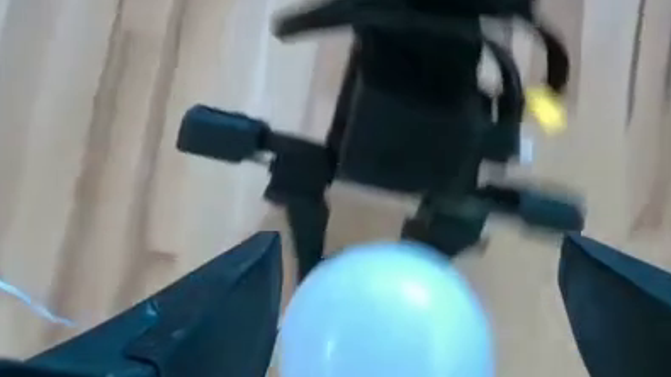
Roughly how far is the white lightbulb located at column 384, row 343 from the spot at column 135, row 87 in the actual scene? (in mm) 375 mm.
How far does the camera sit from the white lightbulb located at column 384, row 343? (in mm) 145 mm.
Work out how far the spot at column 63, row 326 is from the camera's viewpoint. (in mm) 428 mm.
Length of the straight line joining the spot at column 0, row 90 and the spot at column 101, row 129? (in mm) 87 mm.
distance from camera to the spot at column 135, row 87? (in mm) 452 mm.
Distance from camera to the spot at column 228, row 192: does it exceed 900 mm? No.
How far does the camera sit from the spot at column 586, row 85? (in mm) 470 mm.
